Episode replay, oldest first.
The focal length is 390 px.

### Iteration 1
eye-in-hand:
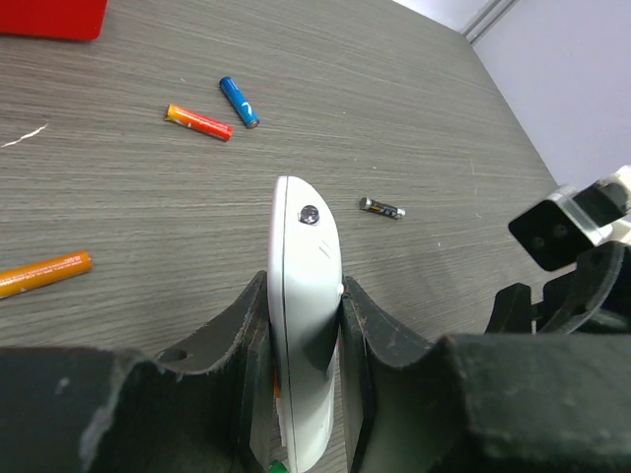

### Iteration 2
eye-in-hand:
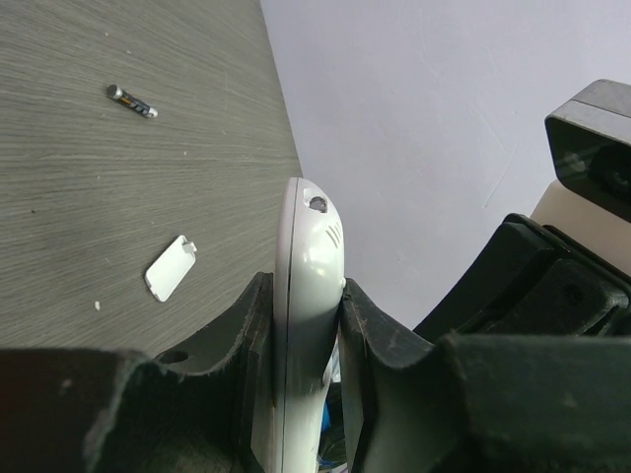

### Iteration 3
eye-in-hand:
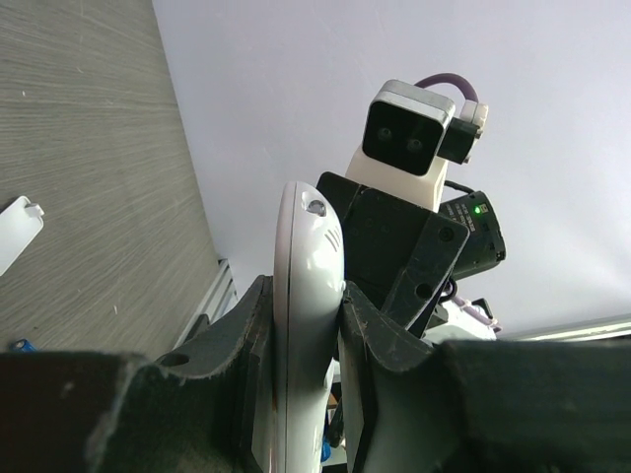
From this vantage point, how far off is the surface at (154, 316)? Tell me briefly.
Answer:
43.9 centimeters.
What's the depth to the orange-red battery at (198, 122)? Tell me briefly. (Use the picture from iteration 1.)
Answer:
Depth: 25.3 centimeters.
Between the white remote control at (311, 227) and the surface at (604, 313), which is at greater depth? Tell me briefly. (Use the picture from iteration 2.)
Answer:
The surface at (604, 313), I'd say.
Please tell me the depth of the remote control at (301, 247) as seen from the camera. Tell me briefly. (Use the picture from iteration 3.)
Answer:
10.1 centimeters or so.
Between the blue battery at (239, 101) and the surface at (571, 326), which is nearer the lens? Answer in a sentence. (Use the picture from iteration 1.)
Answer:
The surface at (571, 326) is in front.
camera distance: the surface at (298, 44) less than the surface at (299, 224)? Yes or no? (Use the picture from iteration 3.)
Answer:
no
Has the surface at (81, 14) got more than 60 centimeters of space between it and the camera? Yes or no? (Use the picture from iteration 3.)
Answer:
no
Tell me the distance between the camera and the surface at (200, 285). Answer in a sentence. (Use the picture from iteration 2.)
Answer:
The surface at (200, 285) sits about 33.6 centimeters away.
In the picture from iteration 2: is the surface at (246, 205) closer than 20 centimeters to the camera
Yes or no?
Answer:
no
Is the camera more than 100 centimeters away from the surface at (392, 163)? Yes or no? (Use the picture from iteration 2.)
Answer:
no
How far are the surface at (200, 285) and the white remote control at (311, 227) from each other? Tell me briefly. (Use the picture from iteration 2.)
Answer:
25.8 centimeters
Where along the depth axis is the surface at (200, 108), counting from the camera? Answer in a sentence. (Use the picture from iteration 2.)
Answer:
Its depth is about 40.1 centimeters.
